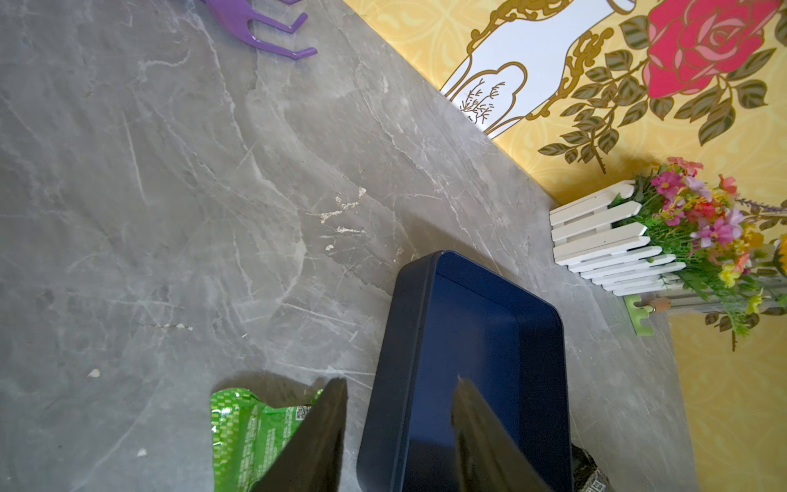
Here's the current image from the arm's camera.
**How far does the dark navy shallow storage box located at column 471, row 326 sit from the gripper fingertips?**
233 mm.

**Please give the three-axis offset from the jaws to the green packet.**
Left 89 mm, then down 89 mm, then forward 41 mm.

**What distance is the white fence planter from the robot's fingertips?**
433 mm.

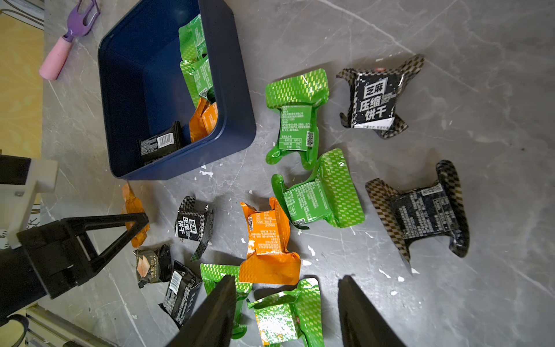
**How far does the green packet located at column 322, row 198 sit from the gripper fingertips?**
101 mm.

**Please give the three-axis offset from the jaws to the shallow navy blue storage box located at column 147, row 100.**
Left 217 mm, then up 48 mm, then forward 262 mm.

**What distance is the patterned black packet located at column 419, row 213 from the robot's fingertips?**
124 mm.

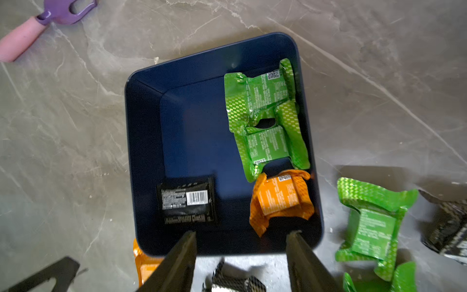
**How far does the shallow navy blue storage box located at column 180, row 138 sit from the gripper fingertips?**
164 mm.

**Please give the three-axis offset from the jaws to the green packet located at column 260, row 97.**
Right 25 mm, then up 50 mm, then forward 132 mm.

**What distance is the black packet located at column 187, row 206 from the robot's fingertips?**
123 mm.

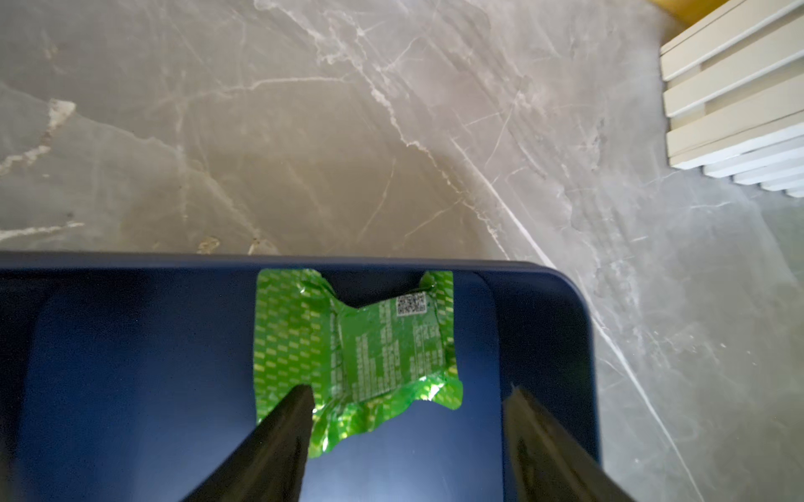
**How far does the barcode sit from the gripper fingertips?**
36 mm.

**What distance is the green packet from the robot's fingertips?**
22 mm.

